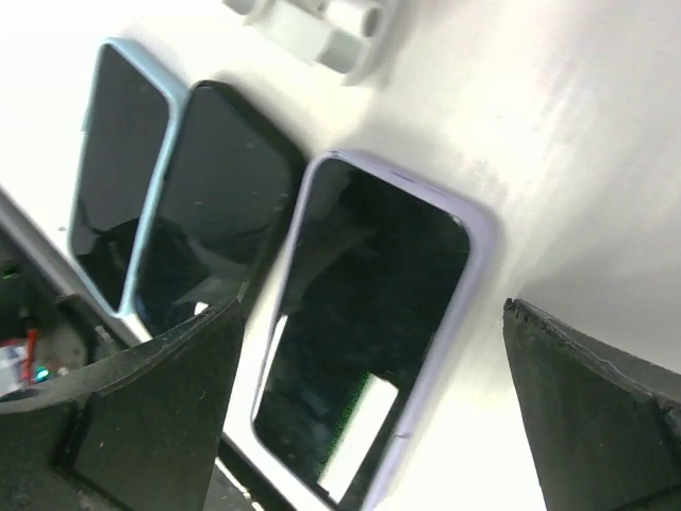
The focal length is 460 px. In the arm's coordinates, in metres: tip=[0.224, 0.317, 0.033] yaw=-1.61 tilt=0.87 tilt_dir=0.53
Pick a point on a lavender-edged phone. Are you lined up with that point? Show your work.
Lavender-edged phone: at (365, 320)
Going straight down, the gripper lands at: (402, 295)
Error right in the image ≈ -0.017 m
Error up in the image ≈ -0.013 m
Image right, in the arm's axes = (cos(yaw), sin(yaw)) = (cos(-1.61), sin(-1.61)) = (-0.039, -0.999)
Image up, in the arm's axes = (-sin(yaw), cos(yaw)) = (0.999, -0.039)
Move = error right × image right + error up × image up = -0.017 × (-0.039, -0.999) + (-0.013) × (0.999, -0.039) = (-0.012, 0.017) m
New position = tip + move = (0.224, 0.317) + (-0.012, 0.017) = (0.212, 0.334) m
Length of the move = √((-0.012)² + 0.017²) = 0.021 m
Lined up (within 0.02 m)? 0.021 ≥ 0.02, so no
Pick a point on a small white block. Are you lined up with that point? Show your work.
Small white block: at (324, 32)
Going straight down, the gripper lands at: (402, 295)
Error right in the image ≈ -0.030 m
Error up in the image ≈ 0.092 m
Image right, in the arm's axes = (cos(yaw), sin(yaw)) = (cos(-1.61), sin(-1.61)) = (-0.039, -0.999)
Image up, in the arm's axes = (-sin(yaw), cos(yaw)) = (0.999, -0.039)
Move = error right × image right + error up × image up = -0.030 × (-0.039, -0.999) + 0.092 × (0.999, -0.039) = (0.093, 0.026) m
New position = tip + move = (0.224, 0.317) + (0.093, 0.026) = (0.317, 0.343) m
Length of the move = √(0.093² + 0.026²) = 0.097 m
Lined up (within 0.02 m)? 0.097 ≥ 0.02, so no
